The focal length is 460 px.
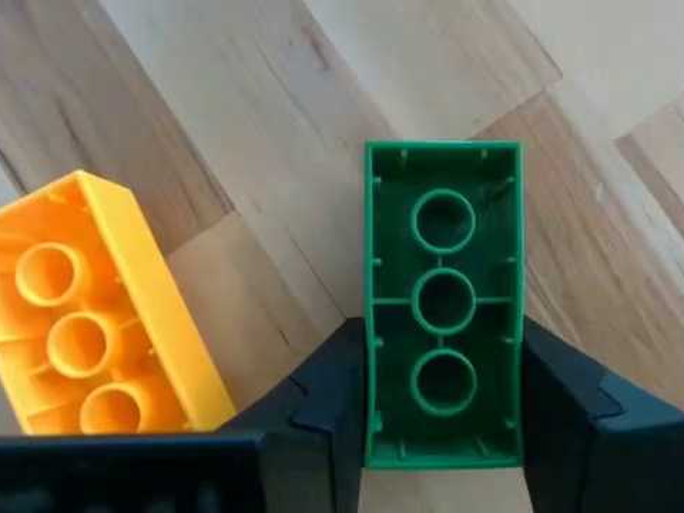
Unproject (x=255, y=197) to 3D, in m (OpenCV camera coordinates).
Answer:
(-0.021, -0.015, 0.117)

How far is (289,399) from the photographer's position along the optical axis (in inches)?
2.67

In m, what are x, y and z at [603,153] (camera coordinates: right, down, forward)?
(0.065, -0.026, 0.108)

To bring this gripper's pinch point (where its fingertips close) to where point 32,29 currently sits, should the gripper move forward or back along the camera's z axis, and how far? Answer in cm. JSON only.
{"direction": "forward", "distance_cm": 1.9}

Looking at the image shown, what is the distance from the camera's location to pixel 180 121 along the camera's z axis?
12.0cm

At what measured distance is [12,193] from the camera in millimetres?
123

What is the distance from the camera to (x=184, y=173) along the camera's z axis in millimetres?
119

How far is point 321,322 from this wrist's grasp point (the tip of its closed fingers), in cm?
2.7

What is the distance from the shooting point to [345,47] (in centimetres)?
11.7

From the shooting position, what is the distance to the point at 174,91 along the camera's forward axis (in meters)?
0.121

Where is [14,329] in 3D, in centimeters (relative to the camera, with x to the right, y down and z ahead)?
(-6.4, 1.4, 9.6)

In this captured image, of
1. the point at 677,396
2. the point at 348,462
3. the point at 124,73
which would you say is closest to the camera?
the point at 348,462

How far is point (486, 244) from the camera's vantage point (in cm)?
9.0

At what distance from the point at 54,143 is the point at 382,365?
0.329 ft

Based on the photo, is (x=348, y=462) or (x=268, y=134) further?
(x=268, y=134)

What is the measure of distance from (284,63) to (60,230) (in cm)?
6.4

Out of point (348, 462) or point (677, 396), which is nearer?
point (348, 462)

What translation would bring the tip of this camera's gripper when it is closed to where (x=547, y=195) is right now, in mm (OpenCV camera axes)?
(29, -34, 1)

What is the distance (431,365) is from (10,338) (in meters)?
0.081

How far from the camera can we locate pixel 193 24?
4.79 inches

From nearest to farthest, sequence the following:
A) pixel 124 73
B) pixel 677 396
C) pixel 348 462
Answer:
pixel 348 462
pixel 677 396
pixel 124 73

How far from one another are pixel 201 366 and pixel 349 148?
0.062 m

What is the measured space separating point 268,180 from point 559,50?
8.0 cm

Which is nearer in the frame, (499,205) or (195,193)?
(499,205)

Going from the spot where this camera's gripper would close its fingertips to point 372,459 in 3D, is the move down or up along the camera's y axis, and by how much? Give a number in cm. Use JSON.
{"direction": "down", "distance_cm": 1.9}

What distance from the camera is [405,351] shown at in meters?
0.091

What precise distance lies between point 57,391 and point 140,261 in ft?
0.096
